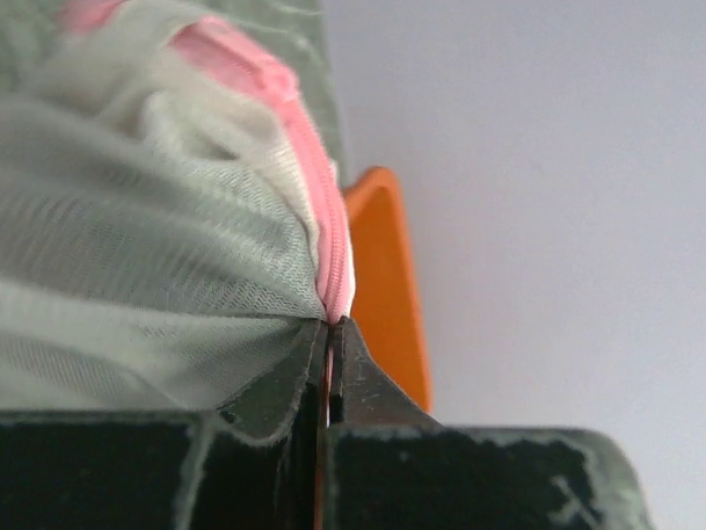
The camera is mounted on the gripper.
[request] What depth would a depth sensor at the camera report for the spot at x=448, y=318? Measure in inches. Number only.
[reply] 25.4
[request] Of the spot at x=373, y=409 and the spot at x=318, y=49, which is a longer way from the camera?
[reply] spot at x=318, y=49
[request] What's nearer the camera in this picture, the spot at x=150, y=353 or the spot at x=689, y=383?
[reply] spot at x=150, y=353
